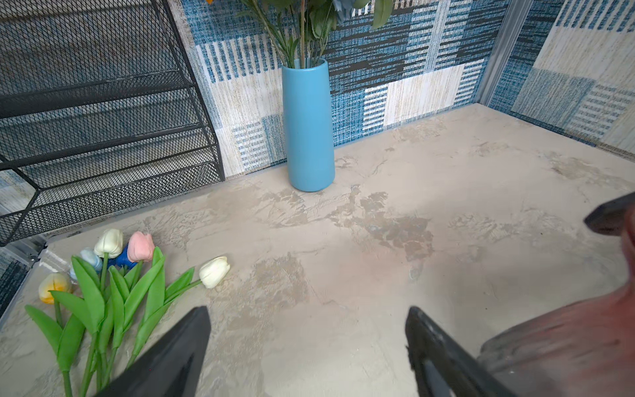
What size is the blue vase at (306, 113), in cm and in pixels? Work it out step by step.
Physical size ≈ 20.6 cm
Opposite edges: (304, 69), (312, 191)
Size in pixels = √((312 - 304)² + (191 - 69)²) = 122 px
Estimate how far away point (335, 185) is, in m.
0.471
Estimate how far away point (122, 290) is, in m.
0.309
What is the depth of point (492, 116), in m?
0.616
